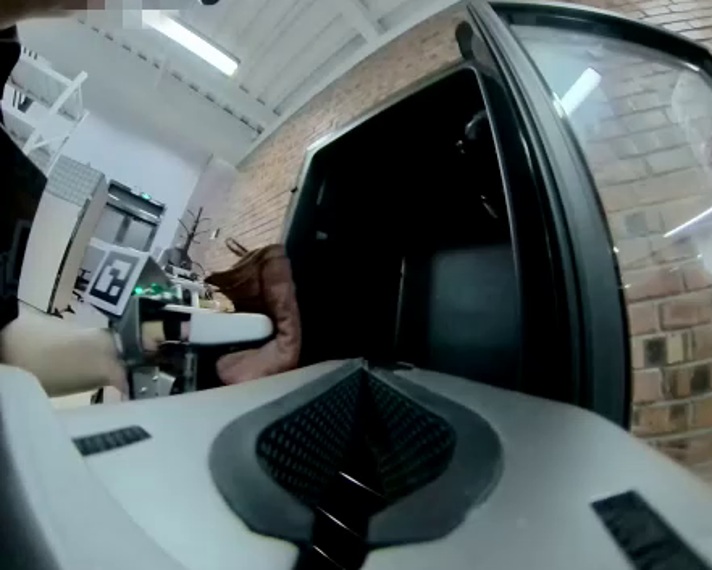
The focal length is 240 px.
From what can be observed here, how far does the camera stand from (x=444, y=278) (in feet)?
1.686

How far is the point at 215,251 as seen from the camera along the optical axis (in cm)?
204.0

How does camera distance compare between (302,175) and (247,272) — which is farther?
(302,175)

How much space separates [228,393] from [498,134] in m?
0.254

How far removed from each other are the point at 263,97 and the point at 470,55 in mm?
2820

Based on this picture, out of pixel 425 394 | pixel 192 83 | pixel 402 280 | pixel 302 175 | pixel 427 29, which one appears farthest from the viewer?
pixel 192 83

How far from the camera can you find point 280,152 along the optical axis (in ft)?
5.544

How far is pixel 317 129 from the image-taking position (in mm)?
1344

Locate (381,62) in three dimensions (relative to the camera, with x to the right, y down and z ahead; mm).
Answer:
(147, -1311, 1078)

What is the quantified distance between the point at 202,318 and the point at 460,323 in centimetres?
43.9

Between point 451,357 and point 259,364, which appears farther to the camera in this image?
point 451,357

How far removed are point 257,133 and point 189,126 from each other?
83.7 centimetres

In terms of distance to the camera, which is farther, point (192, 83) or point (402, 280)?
point (192, 83)

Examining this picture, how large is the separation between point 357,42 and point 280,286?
2292 mm

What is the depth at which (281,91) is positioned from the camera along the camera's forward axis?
200.3 cm

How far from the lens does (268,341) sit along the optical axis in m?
0.215

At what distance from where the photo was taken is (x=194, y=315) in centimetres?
19.4

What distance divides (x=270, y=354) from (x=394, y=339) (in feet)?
1.278

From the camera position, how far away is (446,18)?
2.607 feet

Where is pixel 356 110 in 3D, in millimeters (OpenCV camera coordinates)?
(-6, -915, 1085)

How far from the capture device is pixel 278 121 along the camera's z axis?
2080 millimetres

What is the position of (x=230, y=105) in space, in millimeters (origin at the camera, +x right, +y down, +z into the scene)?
(-1505, -2011, 2182)

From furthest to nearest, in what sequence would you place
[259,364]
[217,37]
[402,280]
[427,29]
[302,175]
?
[217,37] → [427,29] → [402,280] → [302,175] → [259,364]
